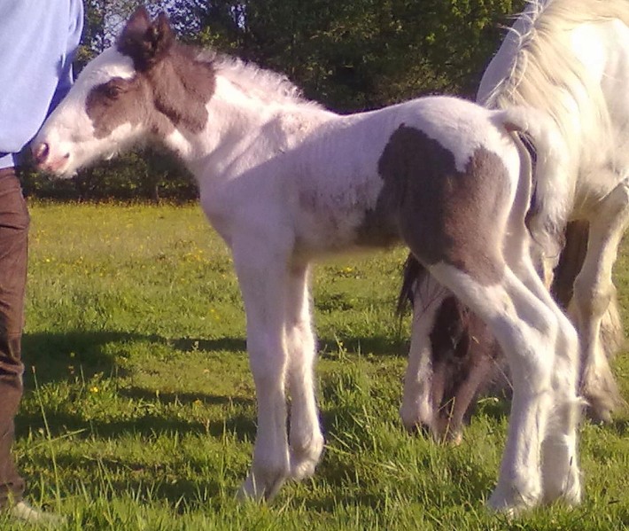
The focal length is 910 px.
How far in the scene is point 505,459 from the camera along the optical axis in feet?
10.5

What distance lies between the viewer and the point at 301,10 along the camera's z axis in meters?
29.2

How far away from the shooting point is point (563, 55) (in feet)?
14.0

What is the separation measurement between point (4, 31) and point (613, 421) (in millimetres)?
3607

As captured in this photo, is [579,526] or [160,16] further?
[160,16]

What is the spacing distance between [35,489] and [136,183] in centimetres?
2340

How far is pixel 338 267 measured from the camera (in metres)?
10.5

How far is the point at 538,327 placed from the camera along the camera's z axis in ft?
10.6

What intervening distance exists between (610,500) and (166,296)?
5.77 m

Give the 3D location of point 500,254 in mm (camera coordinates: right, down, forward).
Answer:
(672, -38, 3279)

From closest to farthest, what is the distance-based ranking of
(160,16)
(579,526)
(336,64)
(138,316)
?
1. (579,526)
2. (160,16)
3. (138,316)
4. (336,64)

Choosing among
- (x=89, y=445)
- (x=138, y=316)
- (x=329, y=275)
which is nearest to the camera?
(x=89, y=445)

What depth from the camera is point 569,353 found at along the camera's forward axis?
10.9 ft

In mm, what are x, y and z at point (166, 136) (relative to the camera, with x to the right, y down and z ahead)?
(-628, -544, 3854)

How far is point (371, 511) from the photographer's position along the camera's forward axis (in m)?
3.30

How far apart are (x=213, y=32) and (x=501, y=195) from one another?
26271mm

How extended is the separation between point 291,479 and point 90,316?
4031 millimetres

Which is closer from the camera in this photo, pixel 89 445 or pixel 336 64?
pixel 89 445

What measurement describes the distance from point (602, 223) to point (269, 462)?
2506 mm

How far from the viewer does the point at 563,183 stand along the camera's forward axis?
3.38 meters

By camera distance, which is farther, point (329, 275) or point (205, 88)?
point (329, 275)

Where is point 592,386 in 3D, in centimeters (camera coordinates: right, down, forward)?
(154, 67, 504)

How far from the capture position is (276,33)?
29.2 metres
